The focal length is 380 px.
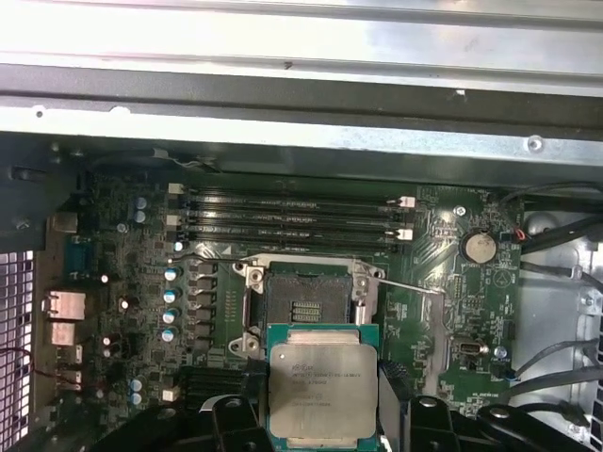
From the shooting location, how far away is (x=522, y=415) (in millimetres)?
104

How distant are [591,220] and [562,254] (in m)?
0.03

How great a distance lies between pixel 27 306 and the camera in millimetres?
219

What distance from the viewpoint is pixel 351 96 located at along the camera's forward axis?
0.334 ft

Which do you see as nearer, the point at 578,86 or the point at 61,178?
the point at 61,178

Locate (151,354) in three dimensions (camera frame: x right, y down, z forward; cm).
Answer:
(-10.4, 8.6, 25.9)

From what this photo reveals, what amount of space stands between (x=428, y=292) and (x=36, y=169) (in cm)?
24.0

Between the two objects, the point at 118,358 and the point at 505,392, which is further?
the point at 118,358

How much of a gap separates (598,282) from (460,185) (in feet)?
0.39

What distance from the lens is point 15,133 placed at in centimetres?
10.8

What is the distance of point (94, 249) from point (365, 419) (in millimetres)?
211

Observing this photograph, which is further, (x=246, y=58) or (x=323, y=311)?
(x=246, y=58)

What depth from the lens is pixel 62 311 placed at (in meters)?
0.23

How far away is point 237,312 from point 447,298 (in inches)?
5.67

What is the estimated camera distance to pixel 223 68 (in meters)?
0.28

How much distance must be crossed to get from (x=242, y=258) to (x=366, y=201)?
0.09 meters

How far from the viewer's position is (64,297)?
0.23 metres

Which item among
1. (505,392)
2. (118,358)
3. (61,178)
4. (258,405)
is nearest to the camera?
(258,405)

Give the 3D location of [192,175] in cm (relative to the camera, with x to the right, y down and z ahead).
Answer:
(-7.3, -3.8, 25.5)

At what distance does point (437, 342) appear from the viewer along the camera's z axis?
0.841 ft

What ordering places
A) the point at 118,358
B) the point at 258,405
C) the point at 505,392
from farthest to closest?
the point at 118,358 → the point at 505,392 → the point at 258,405

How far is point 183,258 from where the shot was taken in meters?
0.26

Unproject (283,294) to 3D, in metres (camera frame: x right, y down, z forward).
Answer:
(-0.011, 0.043, 0.254)
